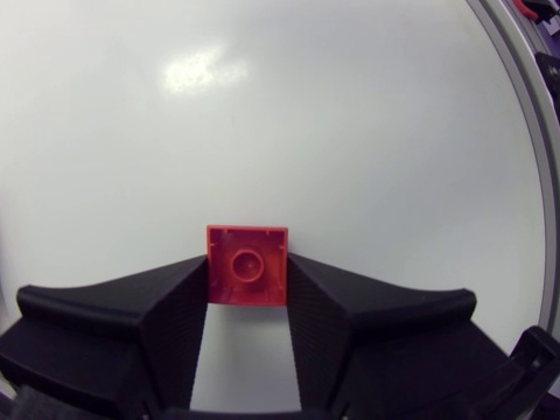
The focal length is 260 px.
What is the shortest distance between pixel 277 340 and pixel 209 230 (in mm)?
72

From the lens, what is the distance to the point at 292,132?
132 mm

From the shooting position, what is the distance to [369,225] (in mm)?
134

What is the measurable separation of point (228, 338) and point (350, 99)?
0.477ft

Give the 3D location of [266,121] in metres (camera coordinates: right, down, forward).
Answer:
(-0.006, -0.045, 0.131)

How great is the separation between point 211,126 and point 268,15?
0.083m

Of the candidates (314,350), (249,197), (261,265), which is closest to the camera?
(314,350)

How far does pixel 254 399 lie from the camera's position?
0.420ft

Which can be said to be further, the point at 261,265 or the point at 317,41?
the point at 317,41

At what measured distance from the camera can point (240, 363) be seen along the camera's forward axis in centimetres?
12.8

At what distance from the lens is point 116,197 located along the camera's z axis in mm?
123

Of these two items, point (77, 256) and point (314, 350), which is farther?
point (77, 256)

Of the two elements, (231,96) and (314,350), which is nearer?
(314,350)

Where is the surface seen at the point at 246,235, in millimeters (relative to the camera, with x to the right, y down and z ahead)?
(-13, 10, 106)

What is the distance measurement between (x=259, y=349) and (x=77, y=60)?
22.1 cm

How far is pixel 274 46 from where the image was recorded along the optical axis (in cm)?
13.2

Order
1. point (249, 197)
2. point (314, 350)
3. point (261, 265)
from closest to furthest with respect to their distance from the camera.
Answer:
point (314, 350)
point (261, 265)
point (249, 197)

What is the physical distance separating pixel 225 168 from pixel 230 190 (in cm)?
1.1

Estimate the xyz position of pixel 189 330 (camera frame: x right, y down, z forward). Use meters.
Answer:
(-0.027, 0.039, 0.074)

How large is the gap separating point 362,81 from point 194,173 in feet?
0.355

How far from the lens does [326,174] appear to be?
133 mm

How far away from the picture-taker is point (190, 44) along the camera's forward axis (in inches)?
5.04

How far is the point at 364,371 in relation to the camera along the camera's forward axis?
38 millimetres
